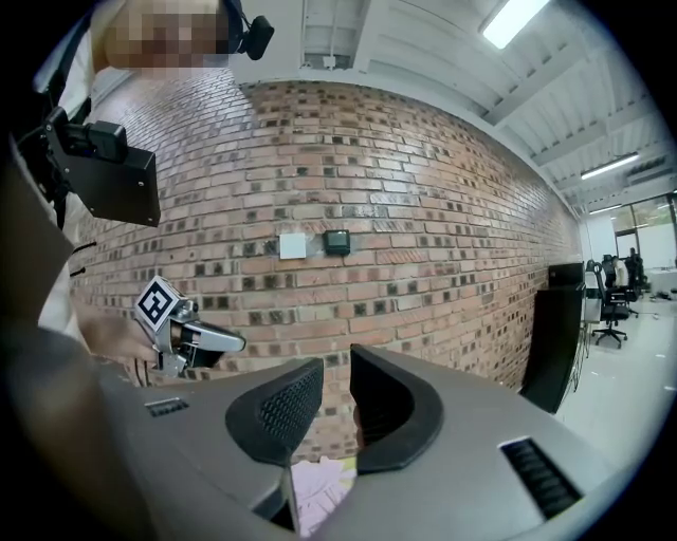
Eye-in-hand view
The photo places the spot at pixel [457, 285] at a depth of 0.655 m.
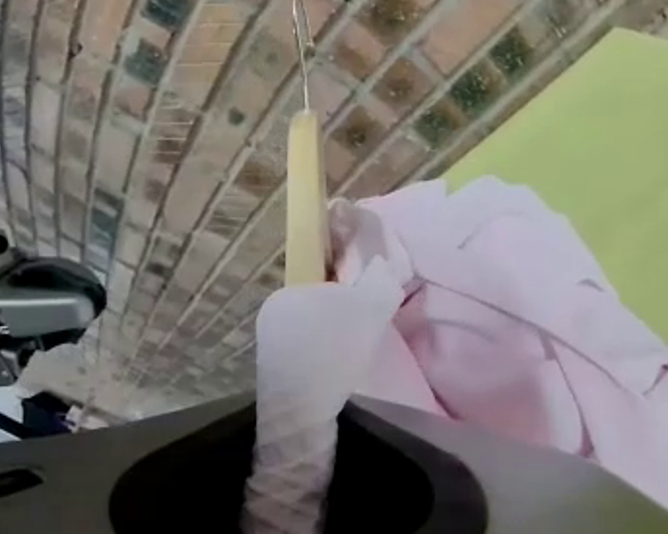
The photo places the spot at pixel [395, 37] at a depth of 0.228 m.
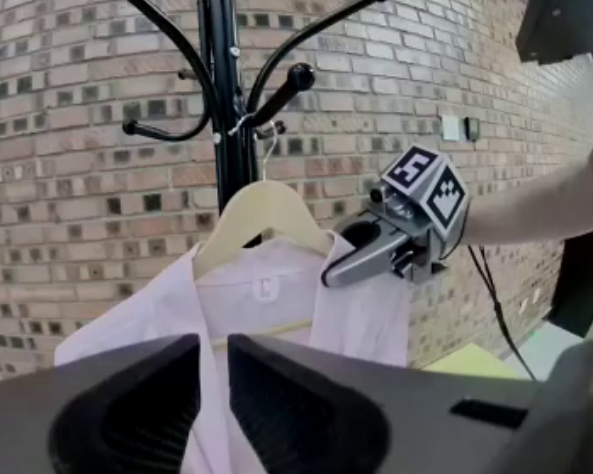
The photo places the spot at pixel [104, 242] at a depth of 0.504 m.
